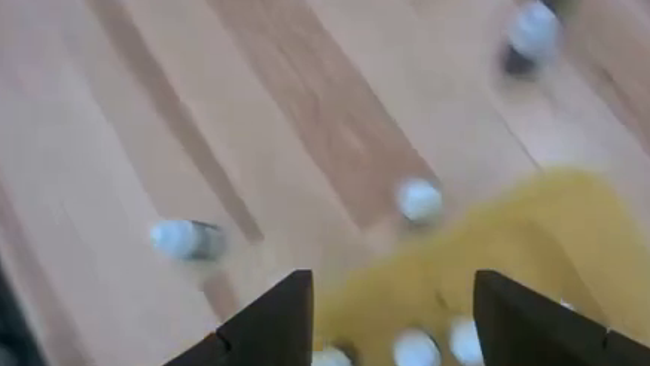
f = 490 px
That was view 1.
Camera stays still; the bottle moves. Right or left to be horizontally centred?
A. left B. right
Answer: B.
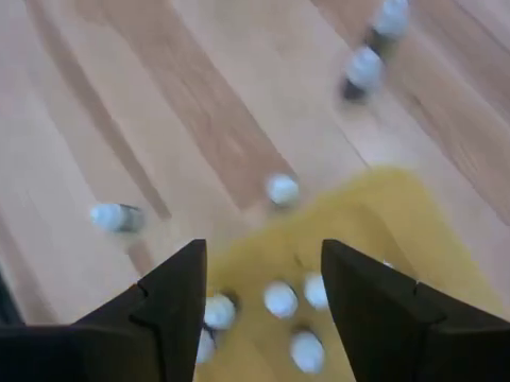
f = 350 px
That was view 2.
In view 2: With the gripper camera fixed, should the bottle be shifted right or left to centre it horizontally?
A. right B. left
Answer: A.
